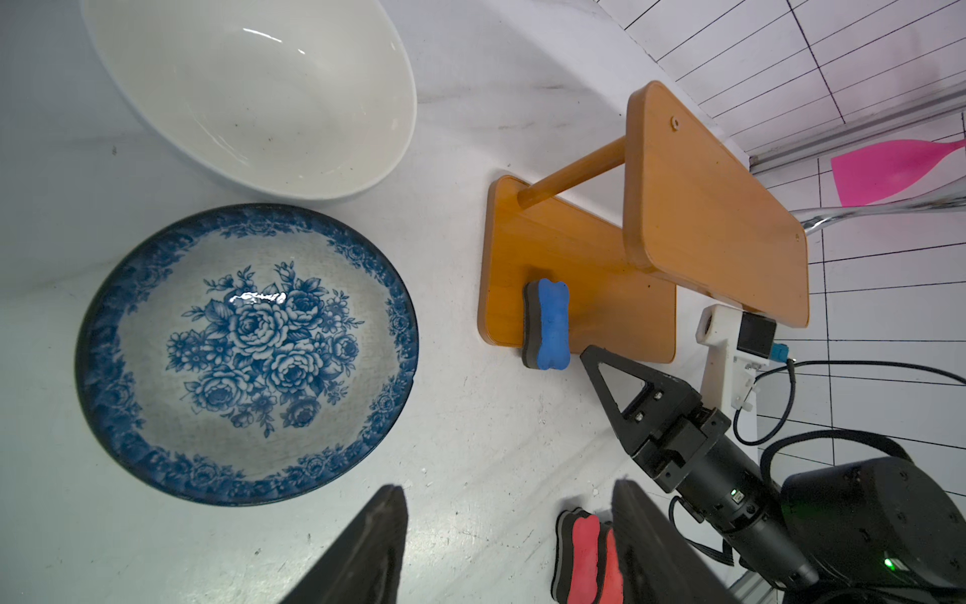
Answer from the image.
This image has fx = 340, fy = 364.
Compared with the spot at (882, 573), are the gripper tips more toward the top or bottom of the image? top
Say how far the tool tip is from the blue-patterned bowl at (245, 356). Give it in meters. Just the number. 0.155
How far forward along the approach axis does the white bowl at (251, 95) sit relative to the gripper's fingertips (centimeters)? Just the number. 15.6
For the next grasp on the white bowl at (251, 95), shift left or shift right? left
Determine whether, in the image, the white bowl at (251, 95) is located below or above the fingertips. above
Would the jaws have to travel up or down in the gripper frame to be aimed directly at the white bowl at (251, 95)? up
